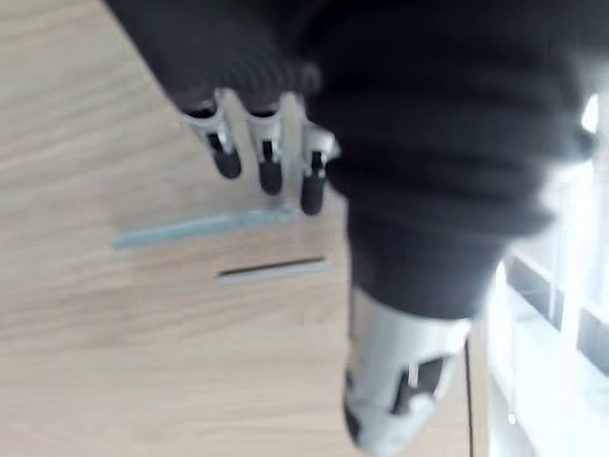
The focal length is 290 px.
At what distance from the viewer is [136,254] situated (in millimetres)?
261

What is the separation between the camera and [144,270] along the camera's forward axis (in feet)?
0.870

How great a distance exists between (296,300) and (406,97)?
230 mm

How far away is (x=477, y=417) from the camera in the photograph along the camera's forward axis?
0.933 feet

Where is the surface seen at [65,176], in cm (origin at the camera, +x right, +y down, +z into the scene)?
(-20.9, -5.0, 24.5)

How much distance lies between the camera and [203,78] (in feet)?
0.213

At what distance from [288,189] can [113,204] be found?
6.00 inches

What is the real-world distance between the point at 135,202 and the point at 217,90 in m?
0.205

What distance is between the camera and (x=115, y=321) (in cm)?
28.8

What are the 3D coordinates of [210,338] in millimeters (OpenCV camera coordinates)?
(-99, 101, 282)

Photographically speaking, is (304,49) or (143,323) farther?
(143,323)

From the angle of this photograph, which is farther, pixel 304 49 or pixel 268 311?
pixel 268 311

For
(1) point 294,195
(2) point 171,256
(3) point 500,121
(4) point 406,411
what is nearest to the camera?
(3) point 500,121

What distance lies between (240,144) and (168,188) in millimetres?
71

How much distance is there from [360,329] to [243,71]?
0.062 m

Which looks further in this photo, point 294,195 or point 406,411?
point 294,195

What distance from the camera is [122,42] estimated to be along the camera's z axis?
208 mm

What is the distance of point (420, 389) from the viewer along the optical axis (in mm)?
64

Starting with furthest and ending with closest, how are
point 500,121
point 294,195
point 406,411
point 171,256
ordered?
point 171,256
point 294,195
point 406,411
point 500,121

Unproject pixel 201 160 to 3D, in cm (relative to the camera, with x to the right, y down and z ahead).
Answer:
(-8.7, -5.9, 22.6)

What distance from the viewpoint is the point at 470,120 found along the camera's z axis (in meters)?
0.044

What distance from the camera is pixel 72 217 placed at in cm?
25.5

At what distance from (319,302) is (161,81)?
214mm
